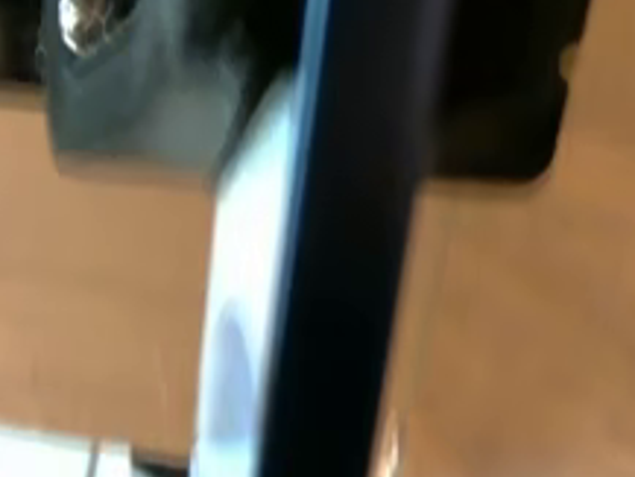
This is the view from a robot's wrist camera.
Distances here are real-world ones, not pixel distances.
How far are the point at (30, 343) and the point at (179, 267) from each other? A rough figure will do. approx. 0.21 m
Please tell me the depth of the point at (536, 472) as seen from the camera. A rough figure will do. approx. 0.64 m
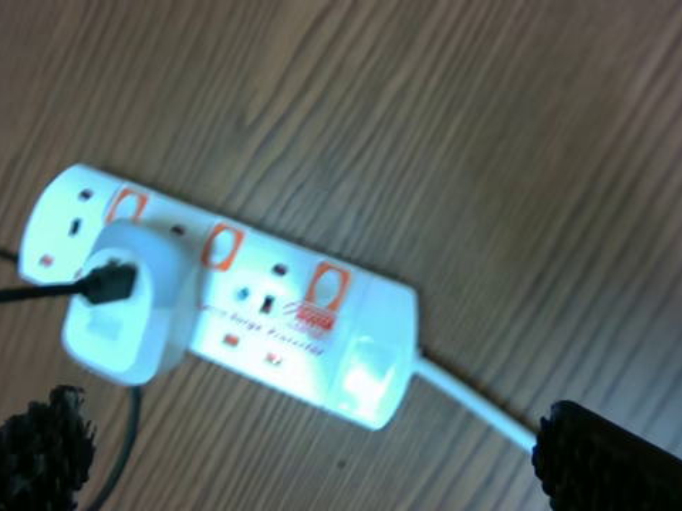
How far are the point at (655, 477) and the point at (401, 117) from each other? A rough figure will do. approx. 0.19 m
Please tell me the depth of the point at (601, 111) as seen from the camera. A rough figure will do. approx. 0.21 m
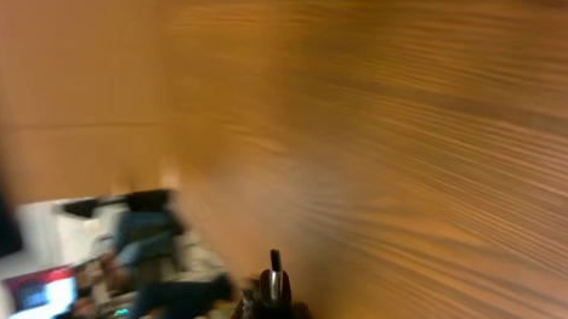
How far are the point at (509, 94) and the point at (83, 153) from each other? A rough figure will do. approx. 0.91 m
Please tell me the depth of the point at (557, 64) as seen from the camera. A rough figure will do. approx. 0.22 m
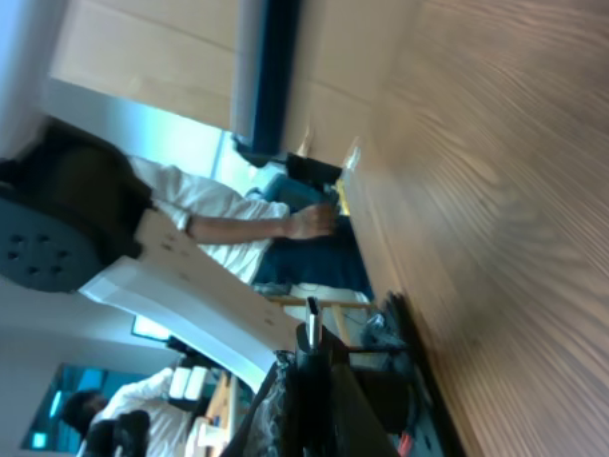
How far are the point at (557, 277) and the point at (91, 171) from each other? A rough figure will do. approx. 0.36 m
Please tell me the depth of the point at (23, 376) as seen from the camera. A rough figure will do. approx. 4.95 m
